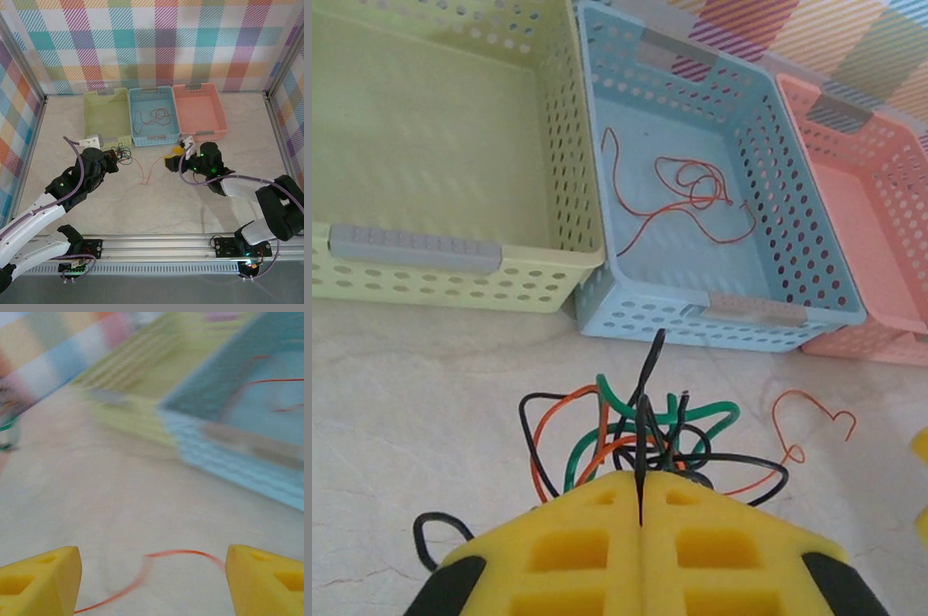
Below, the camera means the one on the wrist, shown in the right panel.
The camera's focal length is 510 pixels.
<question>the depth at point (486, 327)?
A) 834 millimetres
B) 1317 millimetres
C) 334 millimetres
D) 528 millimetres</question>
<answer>C</answer>
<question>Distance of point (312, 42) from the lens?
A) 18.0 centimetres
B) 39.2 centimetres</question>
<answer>B</answer>
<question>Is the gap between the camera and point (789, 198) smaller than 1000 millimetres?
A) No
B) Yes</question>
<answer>B</answer>
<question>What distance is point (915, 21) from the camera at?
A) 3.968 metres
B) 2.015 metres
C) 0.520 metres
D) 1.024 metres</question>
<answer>C</answer>
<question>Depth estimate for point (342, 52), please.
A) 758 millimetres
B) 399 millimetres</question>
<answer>B</answer>
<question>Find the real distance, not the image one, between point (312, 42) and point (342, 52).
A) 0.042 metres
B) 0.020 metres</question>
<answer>B</answer>
